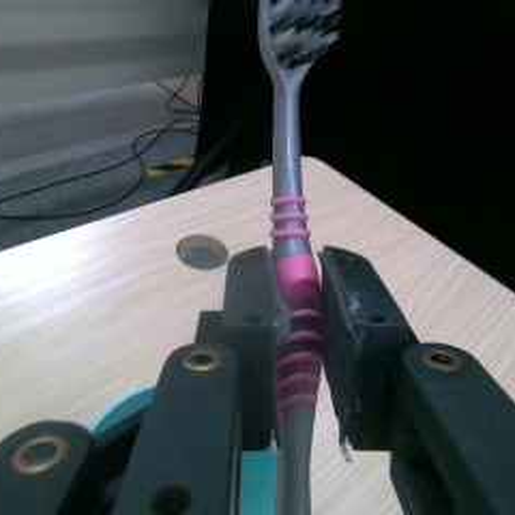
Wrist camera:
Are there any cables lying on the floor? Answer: Yes, there are dark cables on the floor in the background.
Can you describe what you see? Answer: My dark gripper is holding a grey and pink toothbrush upright above a light wood-grain table, with something teal partly hidden beneath the gripper and cables on the floor behind.
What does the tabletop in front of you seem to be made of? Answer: Light wood or wood-effect laminate.
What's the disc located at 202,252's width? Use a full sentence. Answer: Width-wise, the disc located at 202,252 comes in at 4.7 cm.
